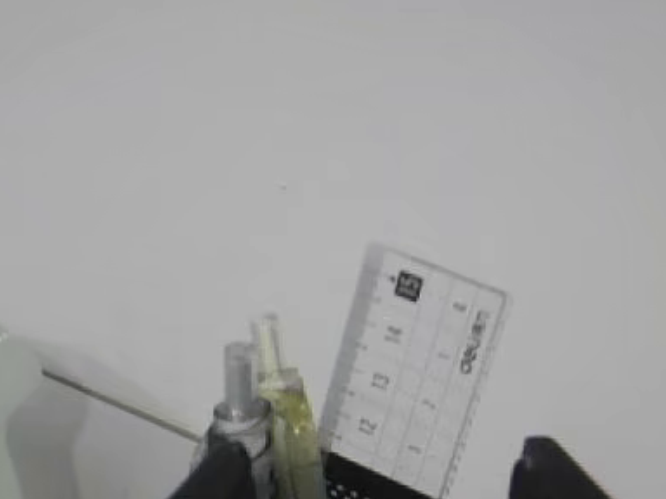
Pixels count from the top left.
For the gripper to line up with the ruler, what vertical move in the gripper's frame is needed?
Up 0.001 m.
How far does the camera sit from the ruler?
~0.158 m.
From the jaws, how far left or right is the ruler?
Right 0.009 m.
